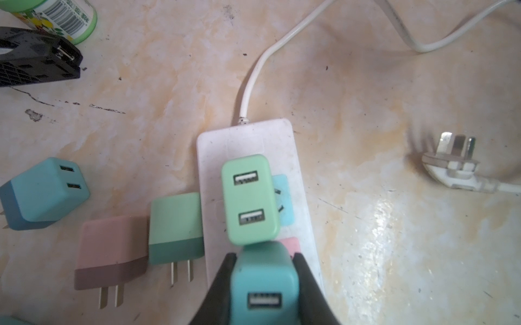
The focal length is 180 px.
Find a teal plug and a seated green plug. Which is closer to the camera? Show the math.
Teal plug: pixel (263, 267), depth ~ 6.8 cm
Seated green plug: pixel (250, 197), depth ~ 8.9 cm
Depths: 6.8 < 8.9
Closer to the camera: teal plug
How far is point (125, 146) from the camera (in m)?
0.18
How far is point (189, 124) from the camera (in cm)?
18.2
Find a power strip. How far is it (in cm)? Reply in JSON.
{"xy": [247, 141], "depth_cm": 14.3}
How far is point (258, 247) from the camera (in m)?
0.09
